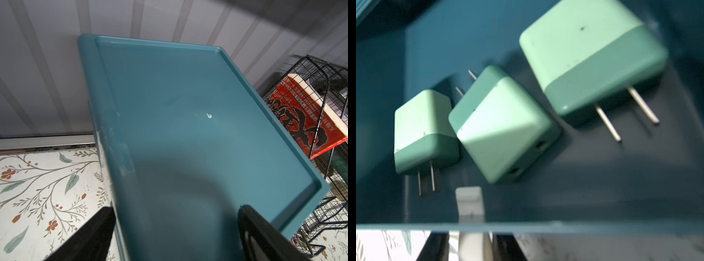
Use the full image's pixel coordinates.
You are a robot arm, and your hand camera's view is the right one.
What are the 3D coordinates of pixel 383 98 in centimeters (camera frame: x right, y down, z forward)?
(-10.8, -2.2, 13.6)

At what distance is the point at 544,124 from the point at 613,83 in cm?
2.8

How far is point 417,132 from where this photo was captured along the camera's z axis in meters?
0.117

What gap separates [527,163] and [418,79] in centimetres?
10.7

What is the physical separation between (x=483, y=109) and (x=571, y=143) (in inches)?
1.77

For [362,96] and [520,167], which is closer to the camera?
[520,167]

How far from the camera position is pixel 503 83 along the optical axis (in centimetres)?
10.2

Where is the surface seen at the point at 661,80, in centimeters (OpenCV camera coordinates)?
(5.0, -1.9, 10.0)

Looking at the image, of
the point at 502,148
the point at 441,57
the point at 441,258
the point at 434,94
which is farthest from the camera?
the point at 441,57

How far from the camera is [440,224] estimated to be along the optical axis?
0.232 feet

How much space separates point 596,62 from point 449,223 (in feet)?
0.247

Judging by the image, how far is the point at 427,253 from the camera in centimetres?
6.7

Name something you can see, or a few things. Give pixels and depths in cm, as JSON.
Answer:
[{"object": "bottom drawer", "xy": [363, 140], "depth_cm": 12.3}]

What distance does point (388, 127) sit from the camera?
0.139 m

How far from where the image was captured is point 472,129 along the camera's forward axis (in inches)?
4.09

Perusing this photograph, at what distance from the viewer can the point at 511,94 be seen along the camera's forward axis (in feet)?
0.326

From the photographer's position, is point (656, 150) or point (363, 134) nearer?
point (656, 150)

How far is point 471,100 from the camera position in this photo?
0.107 m
